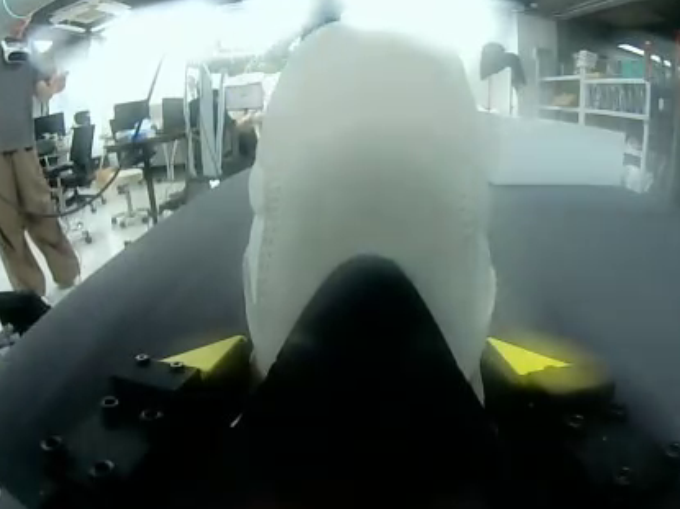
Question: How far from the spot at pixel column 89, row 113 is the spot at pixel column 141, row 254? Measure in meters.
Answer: Approx. 4.074 m

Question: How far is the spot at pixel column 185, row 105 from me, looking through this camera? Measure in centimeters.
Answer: Approx. 187.1 cm

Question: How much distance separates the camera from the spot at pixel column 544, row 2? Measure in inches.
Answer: Approx. 119.6 in

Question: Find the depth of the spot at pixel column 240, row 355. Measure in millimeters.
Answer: Approx. 106 mm

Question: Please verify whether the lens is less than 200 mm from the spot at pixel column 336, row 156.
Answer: Yes

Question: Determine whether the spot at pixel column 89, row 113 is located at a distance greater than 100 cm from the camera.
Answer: Yes

